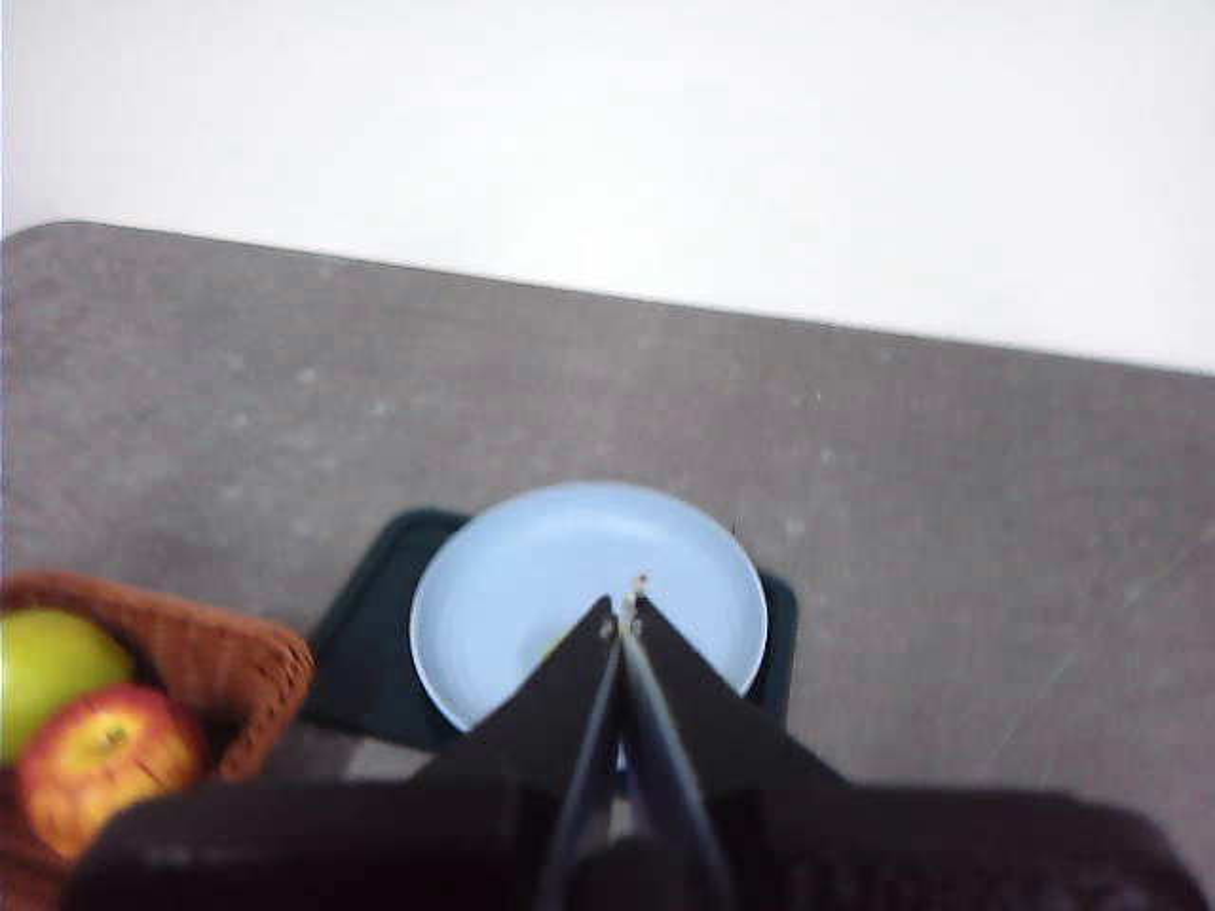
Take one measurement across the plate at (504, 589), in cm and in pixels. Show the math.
Real size ≈ 19.7 cm
Edge pixels: (411, 621), (757, 574)
Size in the image = sqrt((757 - 411)^2 + (621 - 574)^2) = 349 px
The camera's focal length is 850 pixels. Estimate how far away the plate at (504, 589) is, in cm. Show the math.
Distance = focal length * real size / size in the image = 850 * 19.7 / 349 = 48.0 cm
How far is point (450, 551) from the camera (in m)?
0.507
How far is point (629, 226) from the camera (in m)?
0.767
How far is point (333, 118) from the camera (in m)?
0.768
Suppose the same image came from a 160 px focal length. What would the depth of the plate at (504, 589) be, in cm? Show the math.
Distance = focal length * real size / size in the image = 160 * 19.7 / 349 = 9.0 cm
